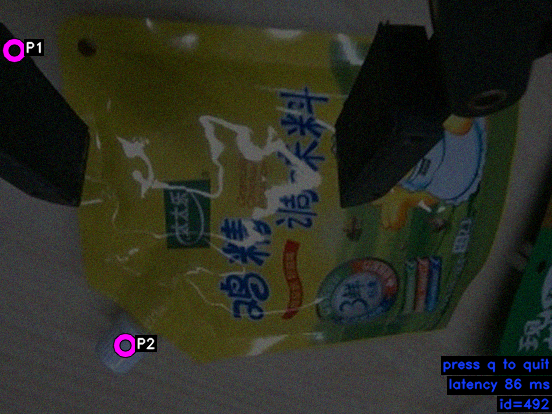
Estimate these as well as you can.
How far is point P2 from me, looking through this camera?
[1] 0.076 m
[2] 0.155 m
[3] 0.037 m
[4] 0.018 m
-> 2
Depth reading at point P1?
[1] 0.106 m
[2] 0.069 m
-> 2
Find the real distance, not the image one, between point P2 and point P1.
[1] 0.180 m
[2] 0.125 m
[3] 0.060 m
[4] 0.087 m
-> 2
